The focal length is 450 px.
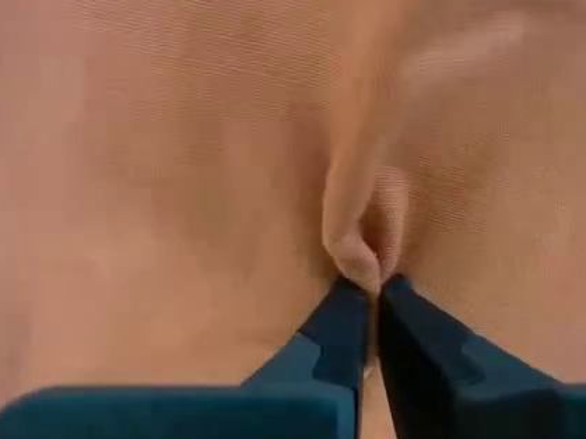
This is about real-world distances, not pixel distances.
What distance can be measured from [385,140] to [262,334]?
54mm

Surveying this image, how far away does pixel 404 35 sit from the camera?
3.52 inches

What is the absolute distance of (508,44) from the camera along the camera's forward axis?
0.296 feet

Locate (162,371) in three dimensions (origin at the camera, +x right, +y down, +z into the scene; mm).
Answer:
(-32, 38, 117)

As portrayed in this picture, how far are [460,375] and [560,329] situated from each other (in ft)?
0.210

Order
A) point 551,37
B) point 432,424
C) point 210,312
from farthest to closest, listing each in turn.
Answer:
point 210,312 → point 551,37 → point 432,424

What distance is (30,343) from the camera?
4.66 inches

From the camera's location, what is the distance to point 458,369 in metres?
0.061

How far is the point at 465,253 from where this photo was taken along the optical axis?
0.101 meters

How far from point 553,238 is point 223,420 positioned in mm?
93

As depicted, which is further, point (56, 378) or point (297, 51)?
point (56, 378)

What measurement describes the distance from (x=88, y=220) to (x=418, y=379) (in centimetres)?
8.0

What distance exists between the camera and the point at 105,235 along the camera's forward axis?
0.354 ft

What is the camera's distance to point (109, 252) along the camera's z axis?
0.109m

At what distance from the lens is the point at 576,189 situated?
0.319 ft

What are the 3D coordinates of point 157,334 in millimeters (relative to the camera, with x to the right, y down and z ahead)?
(-33, 28, 115)

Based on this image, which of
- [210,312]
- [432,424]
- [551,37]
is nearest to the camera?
[432,424]

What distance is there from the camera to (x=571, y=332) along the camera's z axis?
0.349 ft

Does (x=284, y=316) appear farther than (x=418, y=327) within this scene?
Yes

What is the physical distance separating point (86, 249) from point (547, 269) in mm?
108

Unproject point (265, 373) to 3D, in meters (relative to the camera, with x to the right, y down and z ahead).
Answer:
(-0.004, 0.021, 0.062)

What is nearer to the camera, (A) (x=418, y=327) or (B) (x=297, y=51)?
(A) (x=418, y=327)

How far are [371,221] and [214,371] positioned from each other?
5.4 cm
